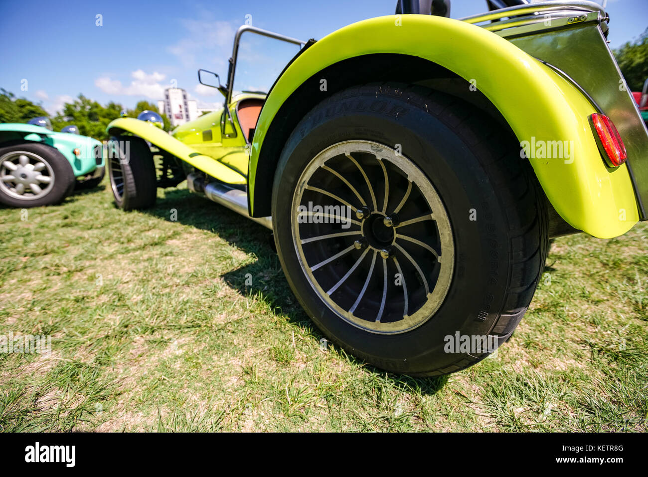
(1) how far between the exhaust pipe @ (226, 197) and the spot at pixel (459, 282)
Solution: 122.8 cm
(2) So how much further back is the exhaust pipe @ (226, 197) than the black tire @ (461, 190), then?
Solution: 96.0 cm
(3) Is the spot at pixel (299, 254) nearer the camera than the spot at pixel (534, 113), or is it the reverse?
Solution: the spot at pixel (534, 113)
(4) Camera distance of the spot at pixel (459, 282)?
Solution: 74.3 cm
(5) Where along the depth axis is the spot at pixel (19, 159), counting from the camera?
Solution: 247.9 cm
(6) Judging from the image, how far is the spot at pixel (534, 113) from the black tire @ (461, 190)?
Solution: 18.2 cm
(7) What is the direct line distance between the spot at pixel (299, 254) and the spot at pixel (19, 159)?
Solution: 258.0 cm
